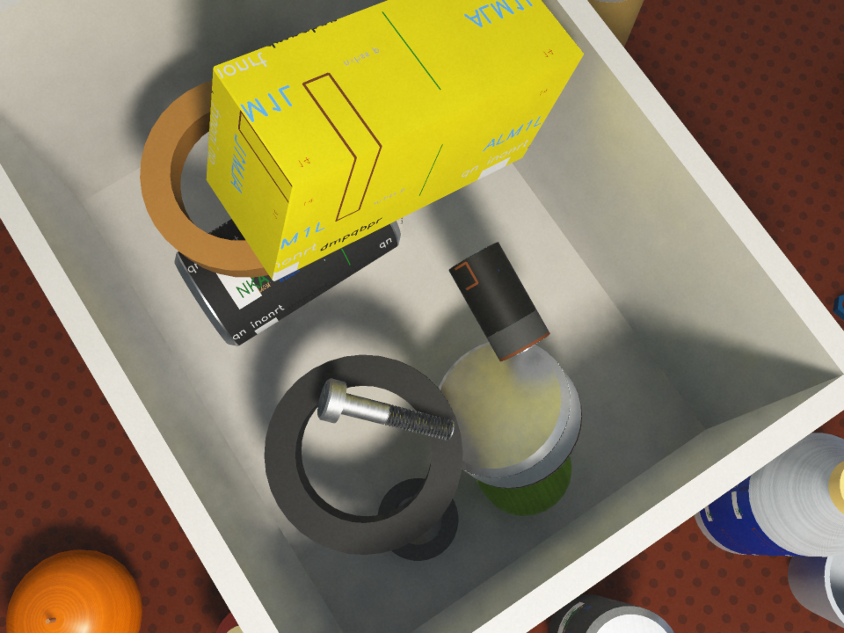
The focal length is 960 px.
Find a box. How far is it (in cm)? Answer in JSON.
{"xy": [378, 118], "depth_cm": 42.3}
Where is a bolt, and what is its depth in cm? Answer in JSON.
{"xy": [378, 412], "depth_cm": 51.2}
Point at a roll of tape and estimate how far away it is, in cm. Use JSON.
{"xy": [318, 512], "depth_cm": 53.3}
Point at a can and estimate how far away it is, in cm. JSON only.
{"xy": [512, 415], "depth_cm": 55.3}
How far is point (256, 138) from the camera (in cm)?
40.9
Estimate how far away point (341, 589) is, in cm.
62.5
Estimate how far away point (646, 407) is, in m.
0.654
